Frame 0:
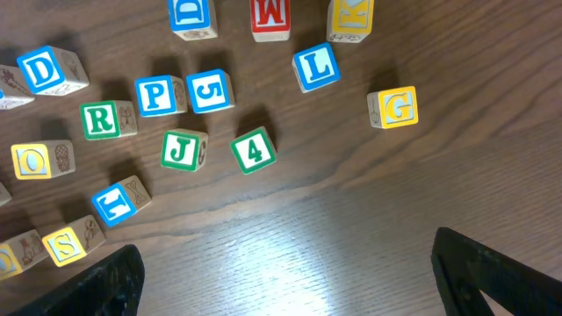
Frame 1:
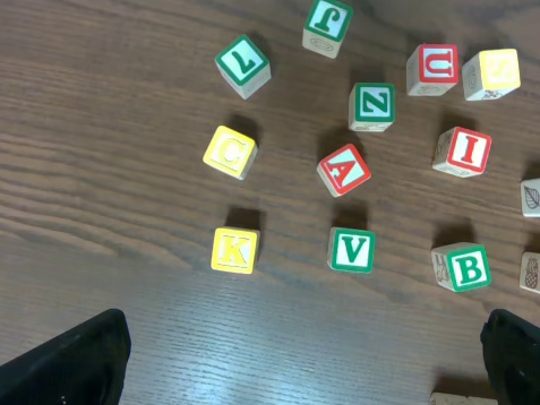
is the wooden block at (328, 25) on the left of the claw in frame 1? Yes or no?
No

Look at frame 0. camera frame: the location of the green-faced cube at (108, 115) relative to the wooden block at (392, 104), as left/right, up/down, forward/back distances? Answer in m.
0.229 metres left, 0.008 metres down and 0.004 metres forward

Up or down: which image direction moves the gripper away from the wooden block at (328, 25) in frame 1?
Down

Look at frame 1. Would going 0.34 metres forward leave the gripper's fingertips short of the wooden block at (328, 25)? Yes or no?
No

